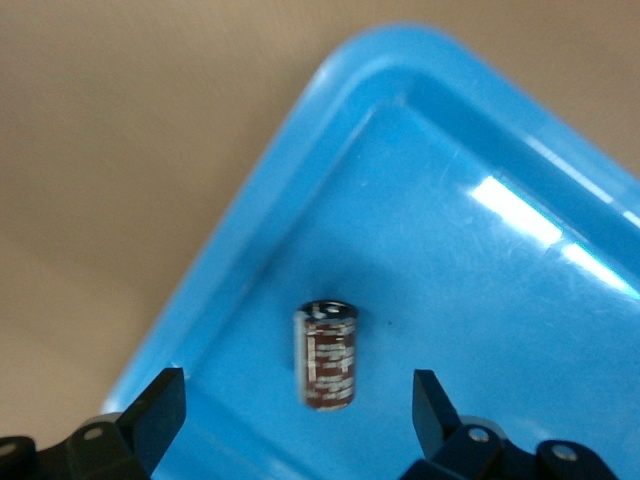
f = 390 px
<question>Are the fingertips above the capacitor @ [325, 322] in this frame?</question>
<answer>No.</answer>
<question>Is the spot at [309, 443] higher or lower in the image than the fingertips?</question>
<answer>Lower.</answer>
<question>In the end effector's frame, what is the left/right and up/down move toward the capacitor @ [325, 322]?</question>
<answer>Right 1 cm and up 3 cm.</answer>
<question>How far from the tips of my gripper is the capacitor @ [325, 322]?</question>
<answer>3 cm.</answer>
